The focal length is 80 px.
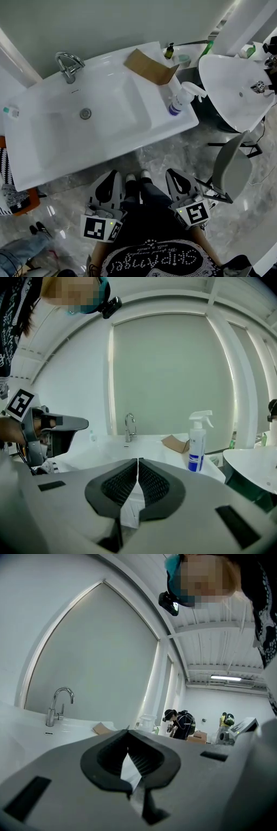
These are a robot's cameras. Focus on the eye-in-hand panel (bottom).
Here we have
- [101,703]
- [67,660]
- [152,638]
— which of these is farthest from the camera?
[152,638]

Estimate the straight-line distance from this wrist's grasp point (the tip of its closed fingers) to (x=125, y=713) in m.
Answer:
1.10

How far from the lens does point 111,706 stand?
0.95 metres

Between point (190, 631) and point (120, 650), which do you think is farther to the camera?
point (190, 631)

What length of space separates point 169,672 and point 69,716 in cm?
240.6

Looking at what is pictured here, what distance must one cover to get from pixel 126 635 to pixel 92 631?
498mm

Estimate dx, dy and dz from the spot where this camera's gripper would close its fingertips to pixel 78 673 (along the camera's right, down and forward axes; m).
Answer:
(-0.523, -0.225, 0.489)

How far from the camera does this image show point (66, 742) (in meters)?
0.30

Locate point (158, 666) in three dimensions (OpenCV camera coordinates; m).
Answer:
(0.404, -0.512, 1.550)

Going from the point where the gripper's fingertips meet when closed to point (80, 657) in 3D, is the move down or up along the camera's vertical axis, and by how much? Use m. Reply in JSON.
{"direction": "up", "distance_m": 0.370}

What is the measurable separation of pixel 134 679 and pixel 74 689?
0.82 m

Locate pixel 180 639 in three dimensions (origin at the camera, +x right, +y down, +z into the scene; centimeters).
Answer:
(110.5, -135.1, 180.7)

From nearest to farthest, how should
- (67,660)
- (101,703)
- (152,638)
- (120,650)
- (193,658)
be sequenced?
(67,660)
(101,703)
(120,650)
(152,638)
(193,658)

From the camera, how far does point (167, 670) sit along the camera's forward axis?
2.16 metres

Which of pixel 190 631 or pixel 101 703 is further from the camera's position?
pixel 190 631

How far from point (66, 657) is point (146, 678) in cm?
125.0

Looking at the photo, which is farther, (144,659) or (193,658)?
(193,658)

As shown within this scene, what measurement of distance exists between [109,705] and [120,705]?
7.29 inches

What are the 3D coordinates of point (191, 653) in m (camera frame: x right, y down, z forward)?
(1.654, -1.174, 2.190)

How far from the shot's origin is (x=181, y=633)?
142.5 cm

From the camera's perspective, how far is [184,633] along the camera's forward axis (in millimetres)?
1415

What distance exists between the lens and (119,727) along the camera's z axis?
1.10 meters

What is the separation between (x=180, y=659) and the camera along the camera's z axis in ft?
8.05

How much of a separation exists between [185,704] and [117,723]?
137.59 inches

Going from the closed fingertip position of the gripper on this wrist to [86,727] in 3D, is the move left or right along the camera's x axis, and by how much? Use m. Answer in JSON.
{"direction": "left", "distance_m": 0.371}

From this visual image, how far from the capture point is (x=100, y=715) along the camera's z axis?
838mm

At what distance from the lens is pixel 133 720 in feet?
4.45
